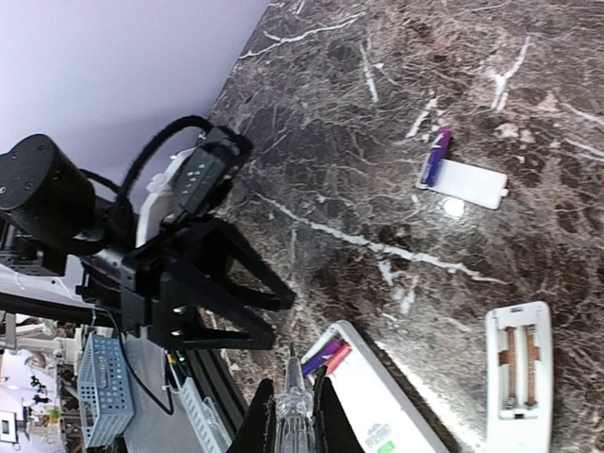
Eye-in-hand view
<question>If you measured from the camera, how much farther would pixel (x=242, y=338) be than pixel (x=533, y=394) in metres? Digits only.</question>
<answer>0.076</answer>
<question>Distance of pixel (x=533, y=394) relative to the white cover plate at (x=469, y=185) in metres? Digits only.</question>
<answer>0.134</answer>
<question>Which is farther away in this picture, pixel (x=461, y=411) or the white cover plate at (x=469, y=185)?</question>
<answer>white cover plate at (x=469, y=185)</answer>
<question>Pixel (x=128, y=119) and pixel (x=530, y=46): which of them is farther from the lens?</question>
<answer>pixel (x=128, y=119)</answer>
